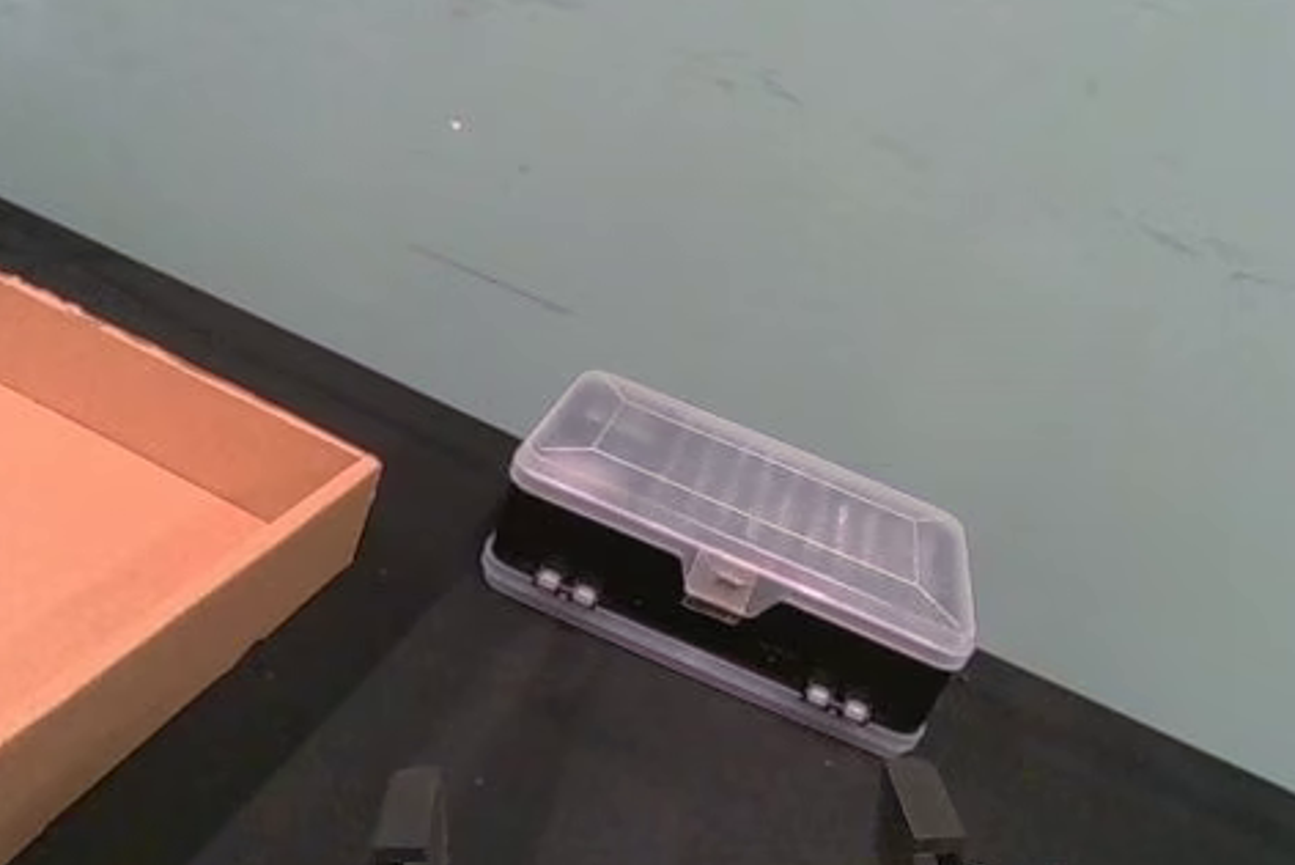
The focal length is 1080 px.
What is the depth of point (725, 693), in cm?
35.4
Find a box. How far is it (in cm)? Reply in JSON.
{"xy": [794, 583], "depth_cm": 33.6}
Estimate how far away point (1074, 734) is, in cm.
40.1
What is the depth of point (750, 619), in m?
0.343
